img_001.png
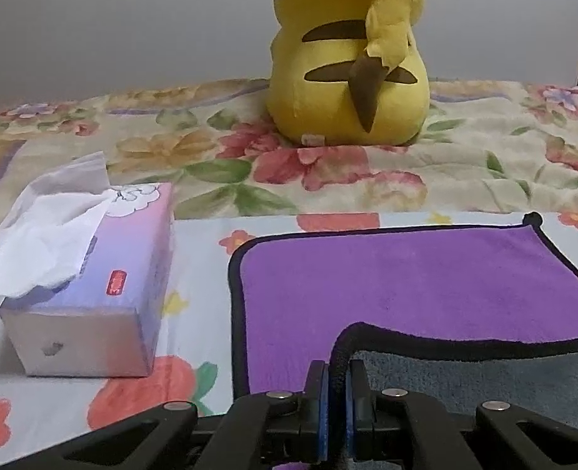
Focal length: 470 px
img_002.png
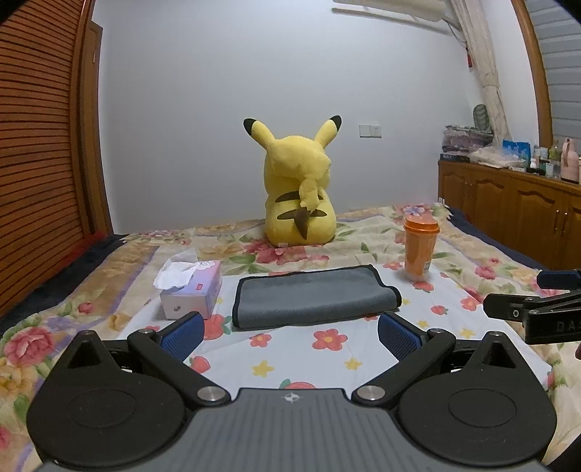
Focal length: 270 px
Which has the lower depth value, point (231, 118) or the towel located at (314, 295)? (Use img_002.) The towel located at (314, 295)
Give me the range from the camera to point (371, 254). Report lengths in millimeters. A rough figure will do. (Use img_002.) About 760 millimetres
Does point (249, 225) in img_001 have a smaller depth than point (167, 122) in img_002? Yes
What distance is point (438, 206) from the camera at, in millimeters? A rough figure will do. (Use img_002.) About 1124 millimetres
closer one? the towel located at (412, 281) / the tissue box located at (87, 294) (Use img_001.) The tissue box
